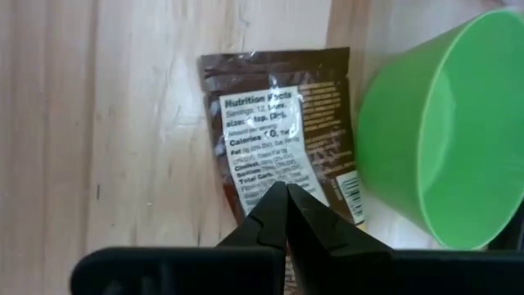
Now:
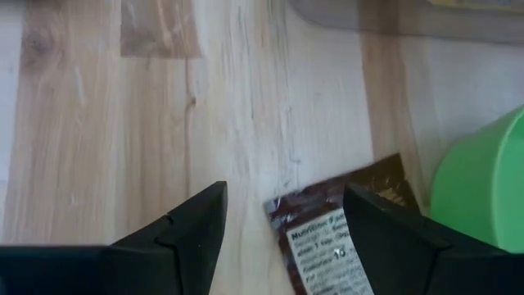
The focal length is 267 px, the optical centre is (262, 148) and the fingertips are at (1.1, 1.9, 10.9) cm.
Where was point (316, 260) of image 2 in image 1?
[245, 135]
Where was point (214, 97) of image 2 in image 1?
out of view
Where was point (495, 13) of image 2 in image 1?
out of view
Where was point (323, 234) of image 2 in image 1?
[258, 110]
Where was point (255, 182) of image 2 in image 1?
[192, 31]
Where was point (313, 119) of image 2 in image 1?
out of view
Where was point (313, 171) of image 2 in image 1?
[263, 40]
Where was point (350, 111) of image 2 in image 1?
out of view
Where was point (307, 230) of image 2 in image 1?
[243, 101]
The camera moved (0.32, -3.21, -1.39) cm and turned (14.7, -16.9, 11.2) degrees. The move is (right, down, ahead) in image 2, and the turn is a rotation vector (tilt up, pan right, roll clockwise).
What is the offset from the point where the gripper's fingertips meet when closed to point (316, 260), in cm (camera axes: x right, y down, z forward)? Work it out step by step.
Same point in image 1: (245, 135)
Lens distortion: small
Without the rotation = (245, 135) rotated by (-14.7, 16.9, -11.2) degrees = (330, 201)
Shift in y = 201 - 260 = -59 px
Pixels from centre = 201 - 148 = 53 px
Depth = (focal length * move down - pixels from centre * move ahead) / shift = (267 * (-3.21) - 53 * (-1.39)) / (-59) = (-857.07 - (-73.67)) / (-59) = -783.4 / (-59) = 13.3 cm
Right of the camera = (x - centre x) * depth / focal length = (316 - 262) * 13.3 / 267 = 2.7 cm
Down from the camera = (y - centre y) * depth / focal length = (260 - 148) * 13.3 / 267 = 5.6 cm
From the fingertips = (right, down, depth) - fingertips = (2.7, 5.6, 13.3) - (1.1, 1.9, 10.9) = (1.6, 3.7, 2.4) cm
If I closed now, would that point be between the fingertips? no
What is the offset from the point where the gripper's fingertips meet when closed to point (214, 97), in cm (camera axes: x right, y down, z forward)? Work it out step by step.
Same point in image 1: out of view, so can't triangulate
Depth by eye ~ 13.7 cm
Right of the camera = (x - centre x) * depth / focal length = (214 - 262) * 13.7 / 267 = -2.5 cm
Down from the camera = (y - centre y) * depth / focal length = (97 - 148) * 13.7 / 267 = -2.6 cm
From the fingertips = (right, down, depth) - fingertips = (-2.5, -2.6, 13.7) - (1.1, 1.9, 10.9) = (-3.6, -4.5, 2.8) cm
If I closed now, would that point be between the fingertips? no
